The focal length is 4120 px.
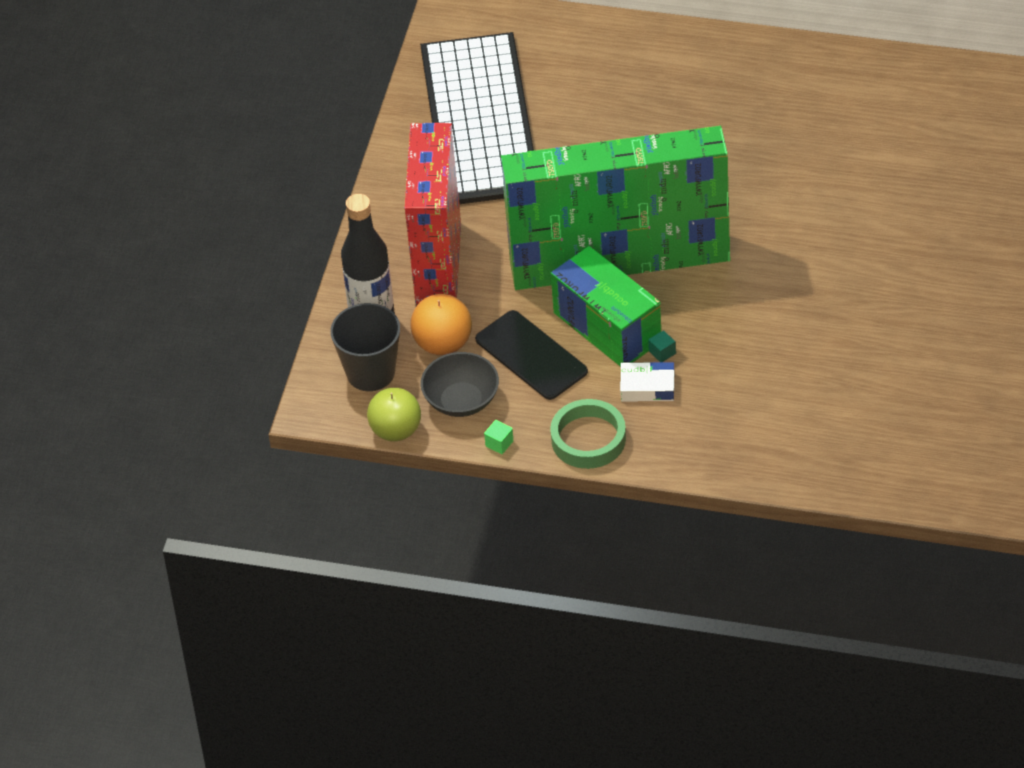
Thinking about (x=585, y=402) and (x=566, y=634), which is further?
(x=585, y=402)

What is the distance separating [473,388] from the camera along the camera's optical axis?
17.363 ft

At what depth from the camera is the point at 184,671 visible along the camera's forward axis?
5910 mm

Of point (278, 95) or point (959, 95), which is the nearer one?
point (959, 95)

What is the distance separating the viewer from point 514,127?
5.57 meters

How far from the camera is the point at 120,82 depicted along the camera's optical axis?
6.69m

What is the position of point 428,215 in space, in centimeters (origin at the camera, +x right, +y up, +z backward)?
(-10.6, 21.5, -525.5)

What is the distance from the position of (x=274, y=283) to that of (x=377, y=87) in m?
0.44

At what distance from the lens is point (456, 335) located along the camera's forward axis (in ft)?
17.36

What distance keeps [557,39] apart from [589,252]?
18.92 inches

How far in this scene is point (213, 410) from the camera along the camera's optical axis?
6.22 metres

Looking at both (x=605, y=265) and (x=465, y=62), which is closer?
(x=605, y=265)

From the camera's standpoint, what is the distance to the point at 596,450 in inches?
204.26

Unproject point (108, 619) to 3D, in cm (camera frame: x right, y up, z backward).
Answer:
(-58.5, -34.2, -597.9)

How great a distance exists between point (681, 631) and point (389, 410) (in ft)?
2.00

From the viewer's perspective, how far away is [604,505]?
19.893 ft

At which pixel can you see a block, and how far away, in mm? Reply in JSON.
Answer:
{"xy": [662, 346], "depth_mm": 5292}

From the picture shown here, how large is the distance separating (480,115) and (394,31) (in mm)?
1164

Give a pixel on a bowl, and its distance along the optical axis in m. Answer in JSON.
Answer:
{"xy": [459, 383], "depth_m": 5.299}
